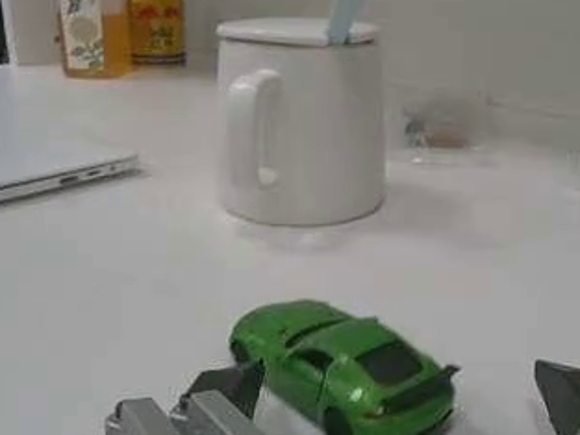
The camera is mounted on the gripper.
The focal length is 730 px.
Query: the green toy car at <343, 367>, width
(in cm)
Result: roughly 3.5 cm
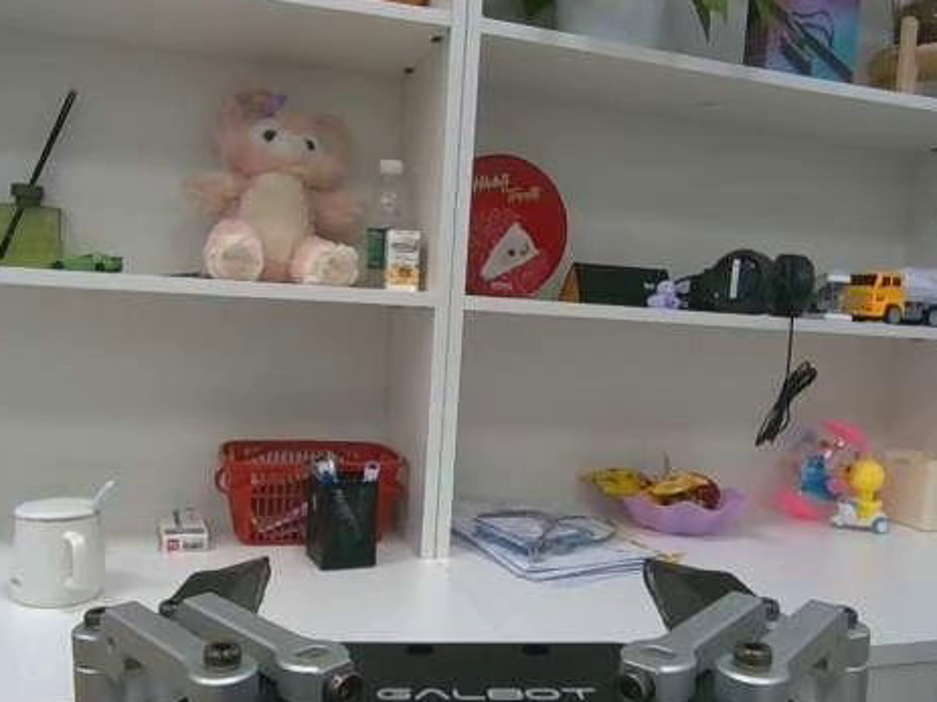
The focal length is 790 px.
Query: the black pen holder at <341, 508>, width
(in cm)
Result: roughly 8.3 cm
